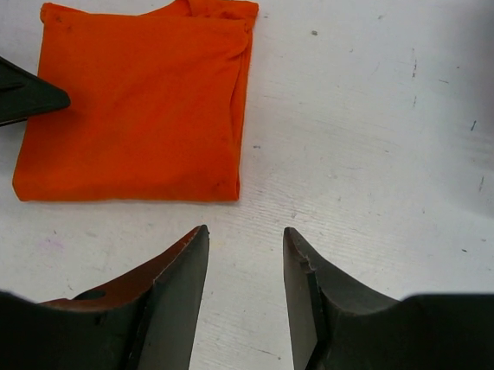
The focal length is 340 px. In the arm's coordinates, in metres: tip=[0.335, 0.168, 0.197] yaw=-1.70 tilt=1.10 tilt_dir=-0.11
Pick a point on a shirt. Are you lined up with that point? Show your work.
Shirt: at (138, 115)
Going straight down, the gripper lands at: (259, 254)
Offset right in the picture ≈ -0.117 m
Offset up in the picture ≈ 0.129 m
Picture right, in the arm's axes = (cos(yaw), sin(yaw)) = (cos(-1.70), sin(-1.70)) = (-0.129, -0.992)
Picture up, in the arm's axes = (-sin(yaw), cos(yaw)) = (0.992, -0.129)
Move = offset right * picture right + offset up * picture up = -0.117 * (-0.129, -0.992) + 0.129 * (0.992, -0.129) = (0.143, 0.099) m
Goal = tip + move = (0.335, 0.168) + (0.143, 0.099) = (0.478, 0.267) m
Distance to move = sqrt(0.143^2 + 0.099^2) = 0.174 m
Lined up (within 0.02 m)? 0.174 >= 0.02, so no
